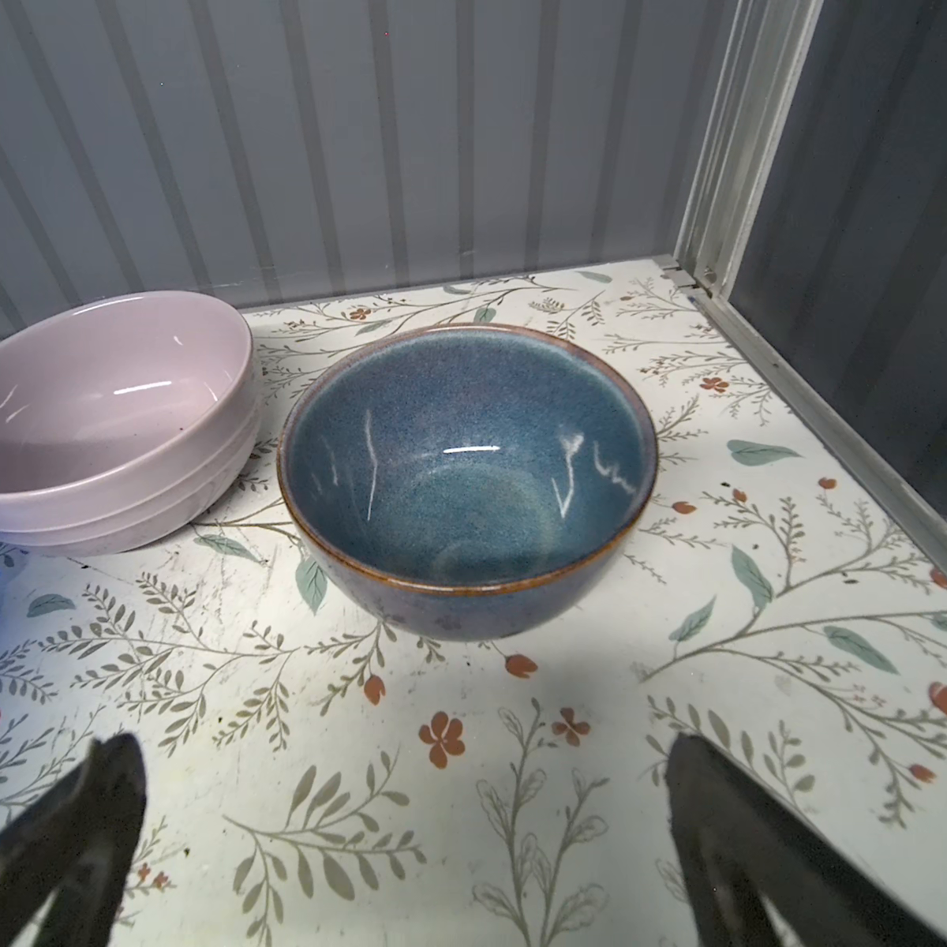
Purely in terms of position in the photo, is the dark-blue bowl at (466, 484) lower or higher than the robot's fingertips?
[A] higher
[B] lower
[A]
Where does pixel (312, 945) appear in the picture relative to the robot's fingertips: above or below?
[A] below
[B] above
[A]
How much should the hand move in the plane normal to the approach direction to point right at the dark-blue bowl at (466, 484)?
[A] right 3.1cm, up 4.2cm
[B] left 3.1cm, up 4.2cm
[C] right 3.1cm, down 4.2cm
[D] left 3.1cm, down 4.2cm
[C]
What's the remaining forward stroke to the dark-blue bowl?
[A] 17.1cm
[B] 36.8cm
[A]
